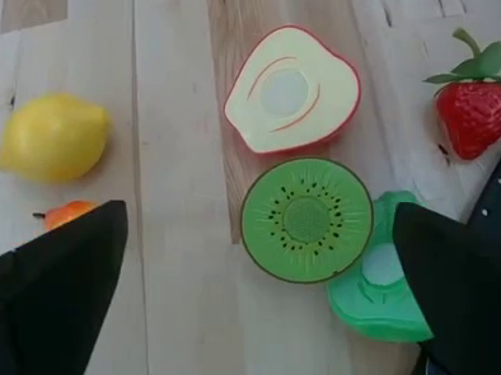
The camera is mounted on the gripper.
From where this photo was taken, how far away is the strawberry located at (481, 103), in cm? Number only. Answer: 16.4
Looking at the picture, what's the actual width of the yellow lemon located at (57, 129), in cm? Number only. Answer: 4.4
Using depth, how far is the strawberry located at (481, 103) from the yellow lemon located at (57, 129), in cm? Number only. Answer: 18.1
